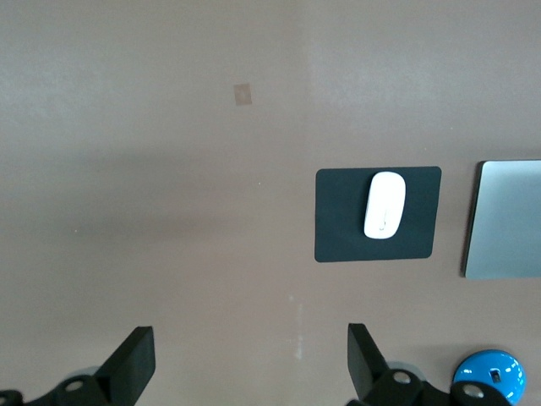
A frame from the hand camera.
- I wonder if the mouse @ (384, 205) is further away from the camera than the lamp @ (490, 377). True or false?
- false
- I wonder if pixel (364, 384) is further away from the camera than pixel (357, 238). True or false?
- false
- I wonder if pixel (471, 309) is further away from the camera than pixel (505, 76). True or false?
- true
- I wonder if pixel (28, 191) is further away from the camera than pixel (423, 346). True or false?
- false
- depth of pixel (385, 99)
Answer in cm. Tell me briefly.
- Close to 50cm.
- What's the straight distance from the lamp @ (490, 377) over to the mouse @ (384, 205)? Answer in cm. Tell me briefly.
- Approximately 42cm.
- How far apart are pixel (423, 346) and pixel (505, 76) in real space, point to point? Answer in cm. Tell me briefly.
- Looks like 49cm.
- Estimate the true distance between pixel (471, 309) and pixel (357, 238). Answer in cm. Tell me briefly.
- Roughly 27cm in a straight line.
